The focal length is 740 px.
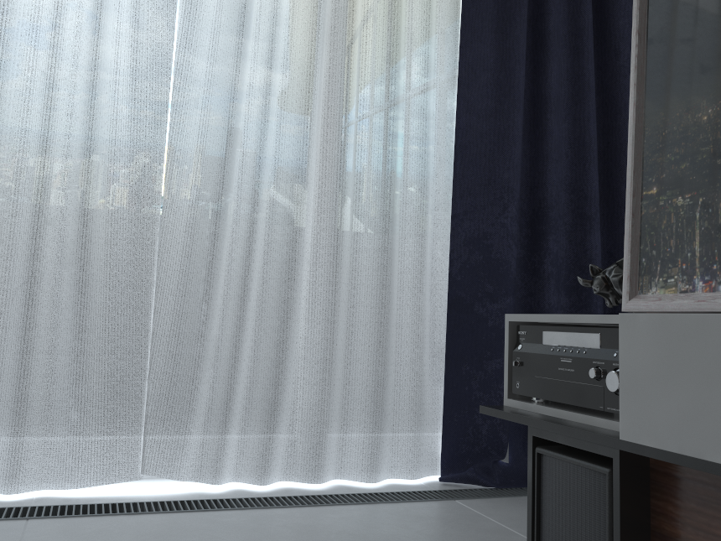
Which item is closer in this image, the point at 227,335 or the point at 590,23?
the point at 227,335

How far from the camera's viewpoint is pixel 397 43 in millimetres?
2297

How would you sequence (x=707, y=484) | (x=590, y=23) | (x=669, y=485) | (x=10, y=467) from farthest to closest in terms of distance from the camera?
(x=590, y=23)
(x=10, y=467)
(x=669, y=485)
(x=707, y=484)

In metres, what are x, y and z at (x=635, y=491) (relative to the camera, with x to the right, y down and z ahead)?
(0.41, 0.33, 1.13)

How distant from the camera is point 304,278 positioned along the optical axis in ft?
7.26

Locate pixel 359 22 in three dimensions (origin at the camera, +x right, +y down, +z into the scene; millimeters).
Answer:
(-4, -796, 2326)

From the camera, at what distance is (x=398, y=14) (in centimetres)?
230

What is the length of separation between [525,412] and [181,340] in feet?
3.42

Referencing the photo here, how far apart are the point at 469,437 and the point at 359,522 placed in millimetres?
643

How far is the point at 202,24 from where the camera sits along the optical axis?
2142 mm

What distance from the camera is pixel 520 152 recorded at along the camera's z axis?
2426 millimetres

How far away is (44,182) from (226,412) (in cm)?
79

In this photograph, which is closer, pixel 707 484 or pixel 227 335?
pixel 707 484

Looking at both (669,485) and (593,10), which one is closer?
(669,485)

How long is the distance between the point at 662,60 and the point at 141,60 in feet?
4.82

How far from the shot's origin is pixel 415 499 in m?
2.08

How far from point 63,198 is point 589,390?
4.80ft

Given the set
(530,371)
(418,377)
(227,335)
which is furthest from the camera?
(418,377)

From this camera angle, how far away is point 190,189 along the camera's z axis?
2133 mm

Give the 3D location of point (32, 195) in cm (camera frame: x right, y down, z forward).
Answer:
(-87, -20, 196)

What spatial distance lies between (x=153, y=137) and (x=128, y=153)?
80mm

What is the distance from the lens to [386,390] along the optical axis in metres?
2.25

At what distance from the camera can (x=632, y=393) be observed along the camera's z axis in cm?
110
